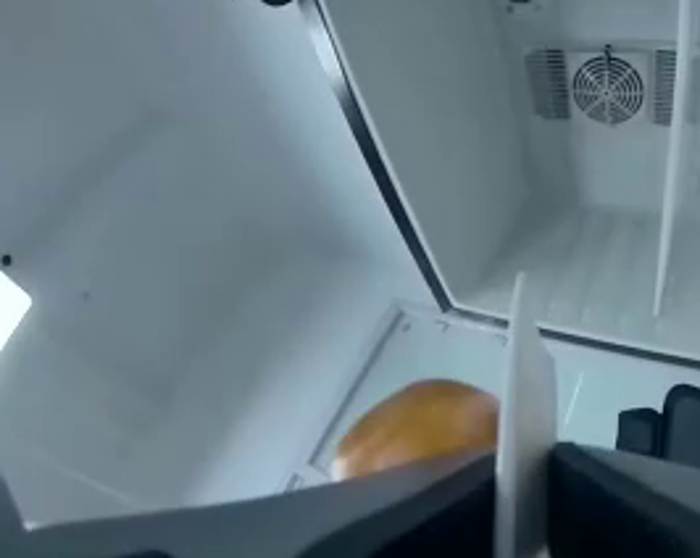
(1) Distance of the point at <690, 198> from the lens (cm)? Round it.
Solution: 35
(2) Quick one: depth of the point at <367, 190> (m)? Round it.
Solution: 1.98
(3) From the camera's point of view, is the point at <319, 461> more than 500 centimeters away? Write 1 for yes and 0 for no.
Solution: 0
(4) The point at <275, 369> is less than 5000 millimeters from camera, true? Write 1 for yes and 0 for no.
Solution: 1
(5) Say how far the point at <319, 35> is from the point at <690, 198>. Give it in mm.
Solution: 444
